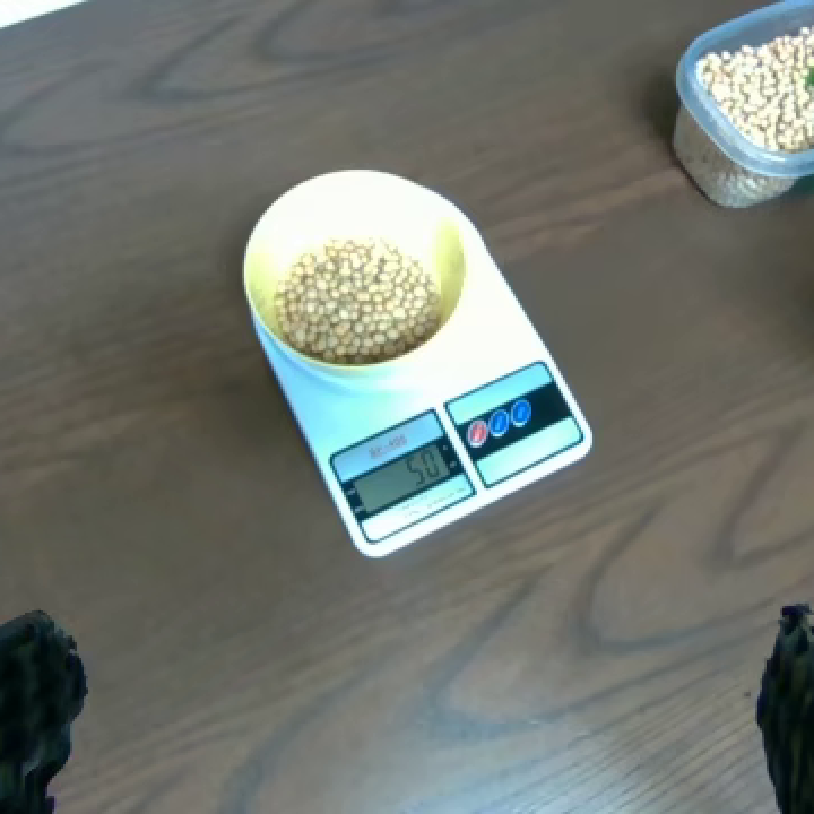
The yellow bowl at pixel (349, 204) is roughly twelve centimetres across.
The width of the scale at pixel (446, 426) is fifteen centimetres.
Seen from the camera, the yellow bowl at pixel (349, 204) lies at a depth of forty-one centimetres.
